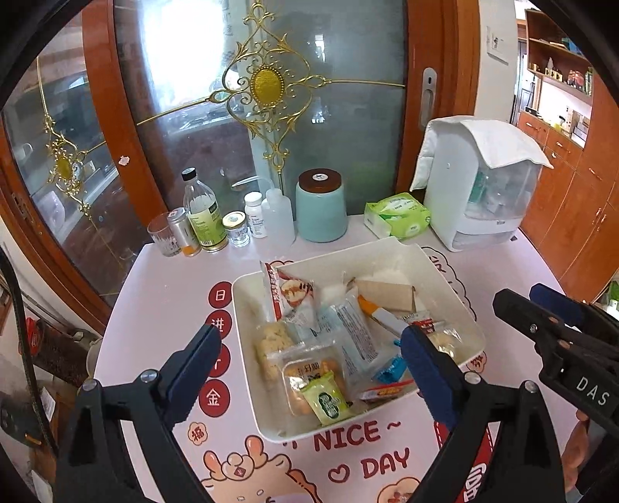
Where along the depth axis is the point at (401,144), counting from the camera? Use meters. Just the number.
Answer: 0.484
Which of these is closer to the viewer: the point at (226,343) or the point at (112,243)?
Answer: point at (226,343)
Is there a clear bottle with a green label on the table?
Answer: Yes
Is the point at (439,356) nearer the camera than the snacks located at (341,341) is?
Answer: yes
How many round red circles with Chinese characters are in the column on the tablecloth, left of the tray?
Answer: Four
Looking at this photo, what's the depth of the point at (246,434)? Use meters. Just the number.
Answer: 0.266
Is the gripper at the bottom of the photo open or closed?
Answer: Open
